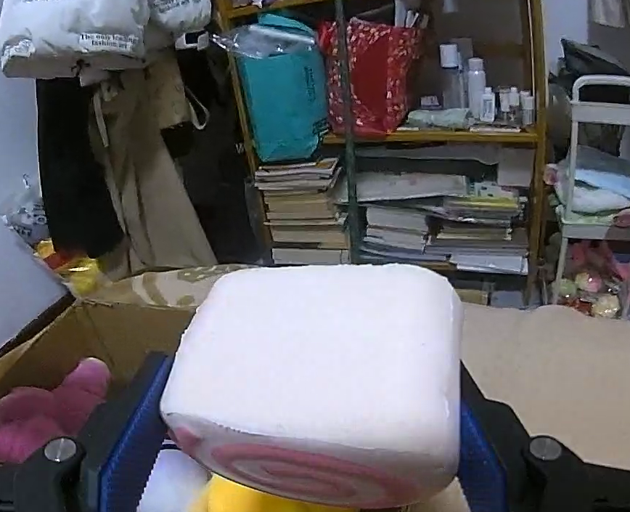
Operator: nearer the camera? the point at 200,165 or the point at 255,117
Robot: the point at 255,117
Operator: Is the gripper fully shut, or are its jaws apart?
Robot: jaws apart, partly open
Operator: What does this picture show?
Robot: A cluttered room with a shelf of books, bags and bottles, hanging clothes and a cardboard box, seen past a gripper with a soft white item between its jaws.
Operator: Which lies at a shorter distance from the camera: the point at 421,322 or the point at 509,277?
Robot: the point at 421,322
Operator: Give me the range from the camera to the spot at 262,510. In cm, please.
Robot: 19.9 centimeters
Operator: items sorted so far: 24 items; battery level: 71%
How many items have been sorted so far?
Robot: So far, 24 items have been sorted.
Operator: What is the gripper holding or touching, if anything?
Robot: a white block-shaped item with a pink swirl
